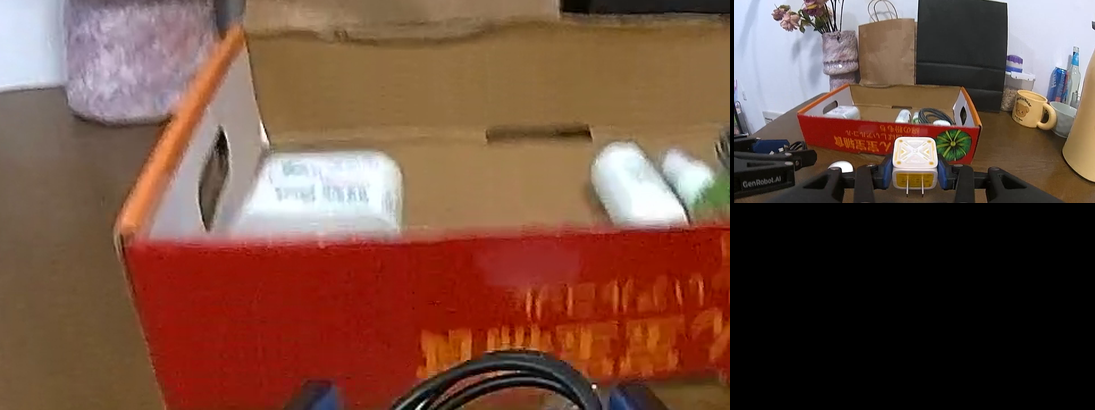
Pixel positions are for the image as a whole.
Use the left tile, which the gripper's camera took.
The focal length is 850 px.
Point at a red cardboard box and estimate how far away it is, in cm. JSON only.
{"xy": [575, 315], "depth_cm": 26.1}
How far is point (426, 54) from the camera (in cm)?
45.5
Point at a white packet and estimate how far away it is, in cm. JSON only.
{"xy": [319, 196], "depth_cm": 31.8}
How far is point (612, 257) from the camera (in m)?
0.251
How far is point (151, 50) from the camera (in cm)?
49.3
